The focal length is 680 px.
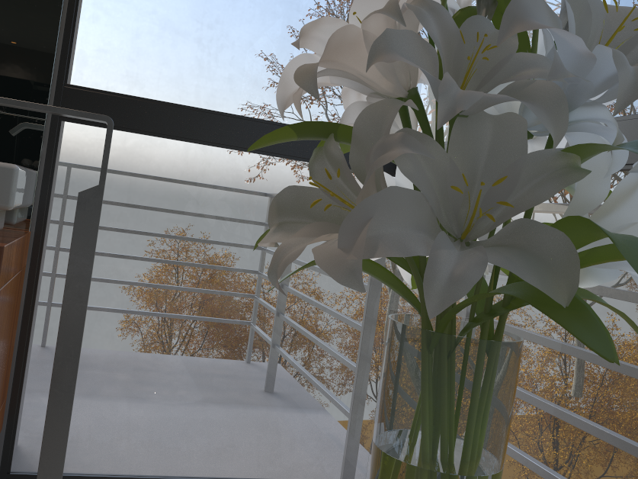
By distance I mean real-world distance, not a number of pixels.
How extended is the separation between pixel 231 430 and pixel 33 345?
86.4 inches

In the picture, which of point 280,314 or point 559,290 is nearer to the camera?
point 559,290

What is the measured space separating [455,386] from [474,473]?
87mm

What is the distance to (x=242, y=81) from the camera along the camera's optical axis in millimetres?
4330

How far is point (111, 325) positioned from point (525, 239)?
11.9 ft

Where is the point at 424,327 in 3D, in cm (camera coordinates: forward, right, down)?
(70, 11, 9)

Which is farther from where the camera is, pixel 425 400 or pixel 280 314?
pixel 280 314

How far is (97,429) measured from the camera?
6043 mm

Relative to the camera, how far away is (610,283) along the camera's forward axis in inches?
123

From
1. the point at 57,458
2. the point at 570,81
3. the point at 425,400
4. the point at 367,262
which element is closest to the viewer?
the point at 570,81

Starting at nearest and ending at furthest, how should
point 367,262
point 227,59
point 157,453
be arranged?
point 367,262 → point 227,59 → point 157,453

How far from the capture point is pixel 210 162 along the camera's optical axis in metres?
4.20

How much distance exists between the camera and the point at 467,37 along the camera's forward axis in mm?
625

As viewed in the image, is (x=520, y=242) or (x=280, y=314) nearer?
(x=520, y=242)

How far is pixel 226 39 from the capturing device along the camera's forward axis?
167 inches

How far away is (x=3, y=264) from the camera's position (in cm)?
122

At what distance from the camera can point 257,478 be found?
6.10m

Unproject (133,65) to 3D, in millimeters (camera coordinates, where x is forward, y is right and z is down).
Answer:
(3982, -1109, -1038)

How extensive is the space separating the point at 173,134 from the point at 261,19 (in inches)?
112

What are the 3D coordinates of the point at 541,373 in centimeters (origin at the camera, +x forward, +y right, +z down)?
(5135, 1659, 995)

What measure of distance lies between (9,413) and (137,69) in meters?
2.79

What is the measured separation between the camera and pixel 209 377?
285 inches

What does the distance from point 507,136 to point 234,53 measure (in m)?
3.91
